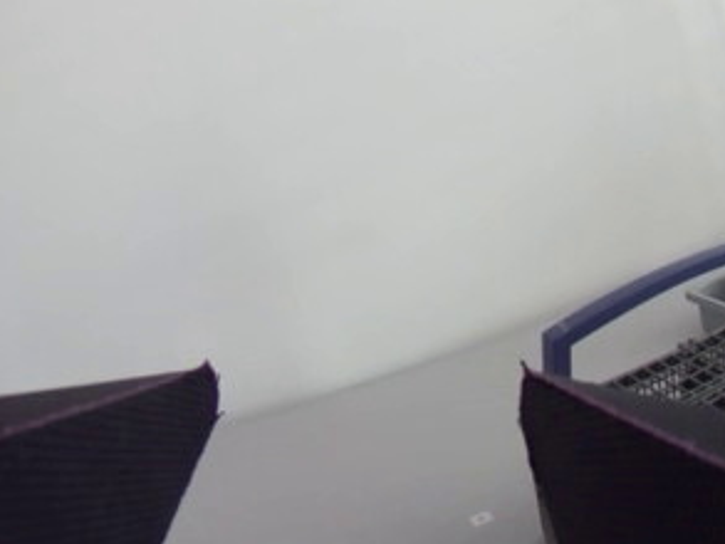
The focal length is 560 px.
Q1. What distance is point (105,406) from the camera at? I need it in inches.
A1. 2.7 inches.

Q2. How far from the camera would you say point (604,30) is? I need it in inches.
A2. 31.9 inches.

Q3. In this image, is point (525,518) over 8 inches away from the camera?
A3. Yes.

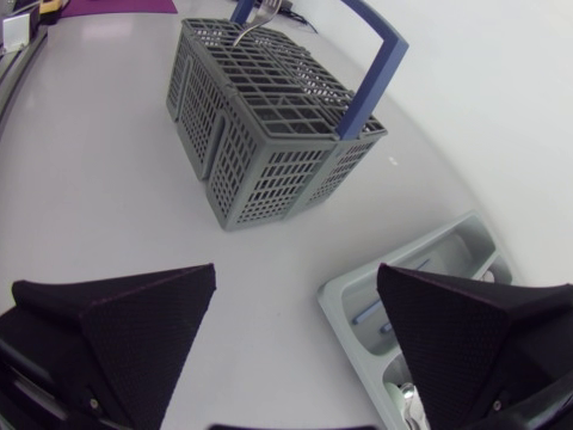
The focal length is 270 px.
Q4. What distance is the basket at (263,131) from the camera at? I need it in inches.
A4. 6.6 inches.

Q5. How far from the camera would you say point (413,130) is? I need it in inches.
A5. 25.1 inches.

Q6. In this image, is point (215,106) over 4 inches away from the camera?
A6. Yes.

